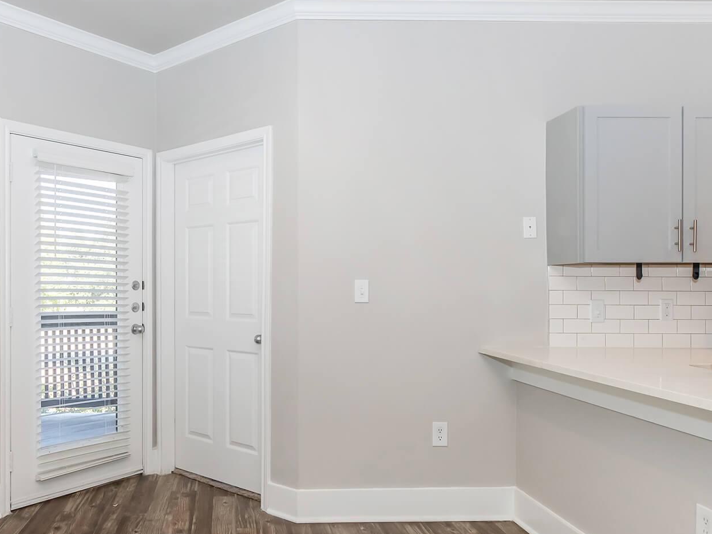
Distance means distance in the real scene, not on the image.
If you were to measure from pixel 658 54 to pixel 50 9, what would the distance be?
3.04 m

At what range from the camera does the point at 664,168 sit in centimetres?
300

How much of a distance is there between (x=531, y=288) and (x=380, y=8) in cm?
158

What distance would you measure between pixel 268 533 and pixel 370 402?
0.81m

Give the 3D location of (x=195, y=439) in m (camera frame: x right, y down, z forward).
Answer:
(-0.98, 1.05, 3.50)

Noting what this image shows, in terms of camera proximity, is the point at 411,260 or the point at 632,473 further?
the point at 411,260

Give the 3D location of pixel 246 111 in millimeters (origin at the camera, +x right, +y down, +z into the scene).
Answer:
(-611, -832, 3243)

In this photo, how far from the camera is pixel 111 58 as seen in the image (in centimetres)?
335

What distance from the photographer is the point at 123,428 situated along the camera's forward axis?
11.0ft

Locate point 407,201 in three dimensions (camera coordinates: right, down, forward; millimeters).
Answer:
(223, -319, 3143)

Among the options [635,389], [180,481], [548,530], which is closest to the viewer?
[635,389]

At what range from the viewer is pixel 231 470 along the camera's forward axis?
335 cm

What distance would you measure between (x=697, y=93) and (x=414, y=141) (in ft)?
4.61

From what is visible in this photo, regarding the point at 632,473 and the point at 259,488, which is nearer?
the point at 632,473

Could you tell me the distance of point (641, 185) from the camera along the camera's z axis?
9.79 ft

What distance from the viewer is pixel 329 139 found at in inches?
121

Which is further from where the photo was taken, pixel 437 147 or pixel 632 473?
pixel 437 147

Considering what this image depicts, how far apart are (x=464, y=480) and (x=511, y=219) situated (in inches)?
52.4

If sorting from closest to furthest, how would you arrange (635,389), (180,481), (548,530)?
(635,389) < (548,530) < (180,481)

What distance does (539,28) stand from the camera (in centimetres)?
329

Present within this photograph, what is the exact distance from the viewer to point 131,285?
135 inches

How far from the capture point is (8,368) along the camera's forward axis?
2792 mm

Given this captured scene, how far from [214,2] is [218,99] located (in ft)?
1.77
